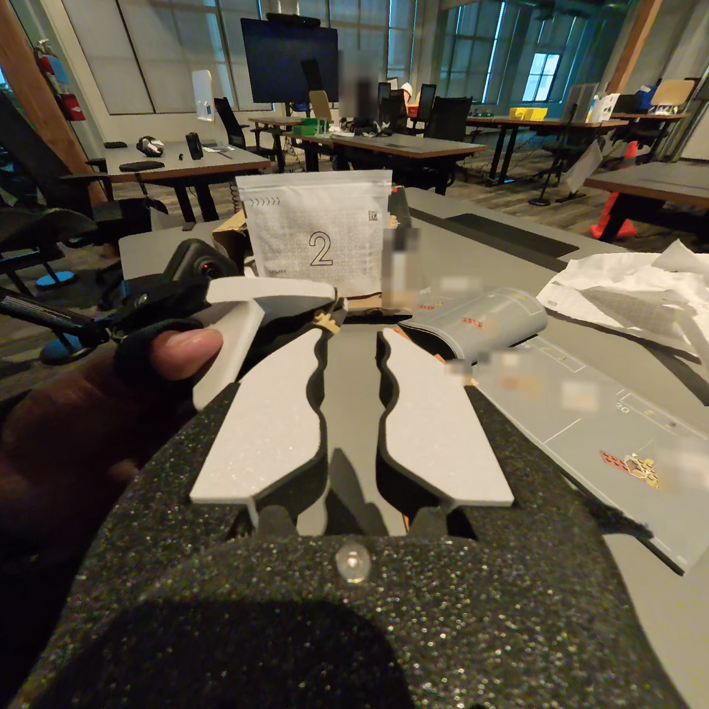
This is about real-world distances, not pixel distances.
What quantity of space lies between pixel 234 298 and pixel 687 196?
181.2 cm

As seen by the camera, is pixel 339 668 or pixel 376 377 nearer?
pixel 339 668

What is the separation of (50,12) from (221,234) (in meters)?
6.956

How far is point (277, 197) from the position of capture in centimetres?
34.2

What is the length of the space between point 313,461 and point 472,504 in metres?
0.036

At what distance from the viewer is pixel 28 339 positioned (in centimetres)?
164.7

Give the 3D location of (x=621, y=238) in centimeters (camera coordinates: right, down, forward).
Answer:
(239.2, -103.8, 272.5)

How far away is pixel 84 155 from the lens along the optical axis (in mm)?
2097

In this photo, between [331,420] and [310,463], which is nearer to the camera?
[310,463]

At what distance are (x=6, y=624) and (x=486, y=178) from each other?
5.736 m

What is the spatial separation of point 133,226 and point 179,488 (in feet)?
7.205

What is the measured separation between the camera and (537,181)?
4.544 meters

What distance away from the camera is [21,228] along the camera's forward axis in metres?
0.347

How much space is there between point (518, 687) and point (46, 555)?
18.8cm

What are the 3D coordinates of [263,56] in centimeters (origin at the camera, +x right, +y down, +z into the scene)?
(-132.8, -430.2, 435.1)

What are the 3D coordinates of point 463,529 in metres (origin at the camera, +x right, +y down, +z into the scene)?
(0.022, 0.036, 0.061)

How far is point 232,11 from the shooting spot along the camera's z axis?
4.984 metres

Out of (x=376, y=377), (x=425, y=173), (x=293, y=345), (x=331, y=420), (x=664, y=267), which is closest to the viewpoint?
(x=293, y=345)

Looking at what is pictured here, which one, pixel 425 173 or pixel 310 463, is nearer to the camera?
pixel 310 463

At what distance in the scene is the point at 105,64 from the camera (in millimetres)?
4667

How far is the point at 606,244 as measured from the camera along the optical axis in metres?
0.552

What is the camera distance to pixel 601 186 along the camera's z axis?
1375mm

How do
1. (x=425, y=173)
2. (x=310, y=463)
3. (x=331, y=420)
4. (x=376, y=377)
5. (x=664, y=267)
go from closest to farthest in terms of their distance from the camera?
(x=310, y=463) < (x=331, y=420) < (x=376, y=377) < (x=664, y=267) < (x=425, y=173)
